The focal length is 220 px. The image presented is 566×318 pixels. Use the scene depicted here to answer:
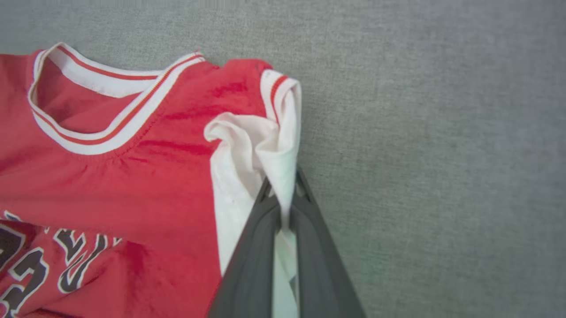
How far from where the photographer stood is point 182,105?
0.129 metres

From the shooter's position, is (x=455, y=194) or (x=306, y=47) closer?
(x=455, y=194)

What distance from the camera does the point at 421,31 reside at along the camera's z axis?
0.128 meters

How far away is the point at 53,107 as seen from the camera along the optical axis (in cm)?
16.1

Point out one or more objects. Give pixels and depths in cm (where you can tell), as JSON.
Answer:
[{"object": "bunched white sleeve", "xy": [265, 145]}, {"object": "garment", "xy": [177, 130], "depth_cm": 13.3}]

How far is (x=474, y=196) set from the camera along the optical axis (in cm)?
11.3

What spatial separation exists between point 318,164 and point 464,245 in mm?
90

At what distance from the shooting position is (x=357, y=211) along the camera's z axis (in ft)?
0.401

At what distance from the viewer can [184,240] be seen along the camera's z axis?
0.126m

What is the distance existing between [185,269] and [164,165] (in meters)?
0.065

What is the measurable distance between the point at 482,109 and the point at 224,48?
0.163m

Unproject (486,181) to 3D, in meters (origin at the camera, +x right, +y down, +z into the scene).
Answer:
(0.112, 0.014, 0.113)

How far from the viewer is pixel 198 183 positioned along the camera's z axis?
0.128 meters

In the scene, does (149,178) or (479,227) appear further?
(149,178)

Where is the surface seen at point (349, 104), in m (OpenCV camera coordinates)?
(0.040, -0.031, 0.128)

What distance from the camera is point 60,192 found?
0.146 m

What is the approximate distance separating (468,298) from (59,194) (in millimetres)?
267
